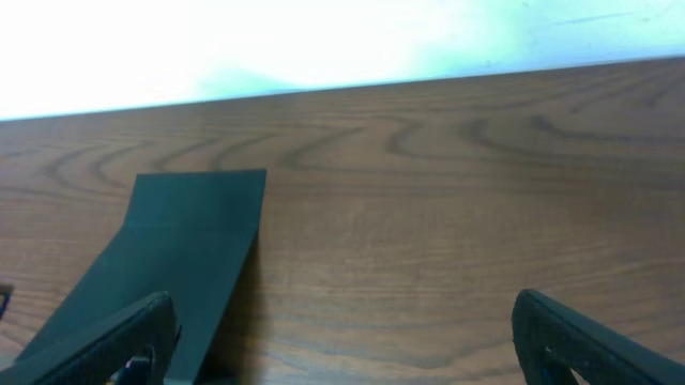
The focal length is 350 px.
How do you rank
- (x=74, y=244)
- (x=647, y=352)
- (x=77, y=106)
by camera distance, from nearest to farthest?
(x=647, y=352), (x=74, y=244), (x=77, y=106)

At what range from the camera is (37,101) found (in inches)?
22.95

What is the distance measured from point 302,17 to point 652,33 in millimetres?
395

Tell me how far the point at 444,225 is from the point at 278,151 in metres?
0.230

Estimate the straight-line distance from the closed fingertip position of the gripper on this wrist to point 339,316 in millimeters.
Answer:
291

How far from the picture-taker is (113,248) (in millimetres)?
434

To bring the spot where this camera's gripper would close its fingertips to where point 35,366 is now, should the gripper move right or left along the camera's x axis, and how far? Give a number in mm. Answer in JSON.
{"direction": "left", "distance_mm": 54}

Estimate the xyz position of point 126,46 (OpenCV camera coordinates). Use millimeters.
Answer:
(-286, -195, 464)

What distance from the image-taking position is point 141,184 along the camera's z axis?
19.24 inches

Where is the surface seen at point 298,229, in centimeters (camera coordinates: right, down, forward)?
(-4.9, 4.6, 41.5)

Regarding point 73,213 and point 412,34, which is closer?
point 412,34

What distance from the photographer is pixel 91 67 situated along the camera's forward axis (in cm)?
50.6

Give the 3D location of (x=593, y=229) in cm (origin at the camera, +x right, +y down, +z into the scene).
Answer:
(25.6, 3.9, 34.6)

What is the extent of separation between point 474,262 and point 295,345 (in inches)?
8.16

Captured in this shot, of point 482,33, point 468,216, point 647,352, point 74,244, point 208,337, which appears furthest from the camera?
point 74,244

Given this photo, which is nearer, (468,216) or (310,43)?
(468,216)

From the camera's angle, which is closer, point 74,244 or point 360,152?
point 360,152

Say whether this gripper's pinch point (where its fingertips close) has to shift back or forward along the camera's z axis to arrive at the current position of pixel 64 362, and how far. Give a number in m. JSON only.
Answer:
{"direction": "back", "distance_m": 0.033}

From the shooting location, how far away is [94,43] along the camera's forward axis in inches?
18.22

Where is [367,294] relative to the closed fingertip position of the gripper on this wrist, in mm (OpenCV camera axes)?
(31, 76, 276)

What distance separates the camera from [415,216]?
15.39 inches

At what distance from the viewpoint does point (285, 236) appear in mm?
415

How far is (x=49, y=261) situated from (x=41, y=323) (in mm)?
82

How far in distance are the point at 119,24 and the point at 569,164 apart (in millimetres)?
561

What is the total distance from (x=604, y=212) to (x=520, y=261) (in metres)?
0.099

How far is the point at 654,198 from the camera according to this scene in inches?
13.55

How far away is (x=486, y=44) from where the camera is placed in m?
0.418
